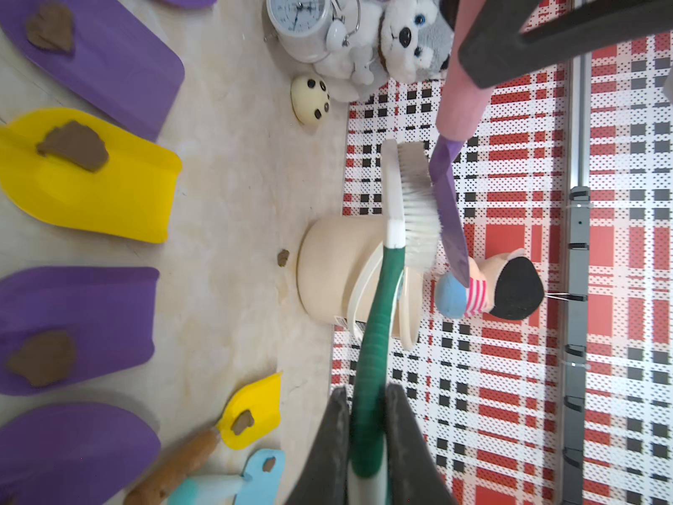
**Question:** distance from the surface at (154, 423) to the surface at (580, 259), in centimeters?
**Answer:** about 61.2 cm

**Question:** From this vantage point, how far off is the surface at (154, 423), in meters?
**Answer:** about 0.260 m

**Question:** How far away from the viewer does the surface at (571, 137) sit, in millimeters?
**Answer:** about 460 mm

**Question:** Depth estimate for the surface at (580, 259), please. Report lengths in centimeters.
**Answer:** about 44.1 cm

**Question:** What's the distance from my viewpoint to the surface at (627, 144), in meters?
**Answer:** about 0.443 m

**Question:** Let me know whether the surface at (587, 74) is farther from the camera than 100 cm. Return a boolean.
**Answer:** false

